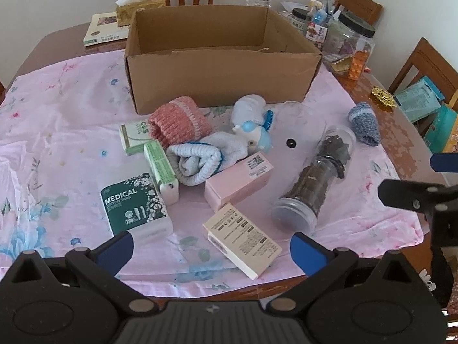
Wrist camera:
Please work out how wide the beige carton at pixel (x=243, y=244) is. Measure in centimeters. 4.5
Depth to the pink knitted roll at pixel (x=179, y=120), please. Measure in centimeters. 29.4
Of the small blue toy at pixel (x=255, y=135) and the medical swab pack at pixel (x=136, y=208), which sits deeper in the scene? small blue toy
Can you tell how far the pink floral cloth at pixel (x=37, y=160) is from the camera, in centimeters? 29.6
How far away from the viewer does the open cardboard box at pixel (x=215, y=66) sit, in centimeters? 30.5
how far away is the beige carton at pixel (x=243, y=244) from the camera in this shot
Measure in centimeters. 23.3
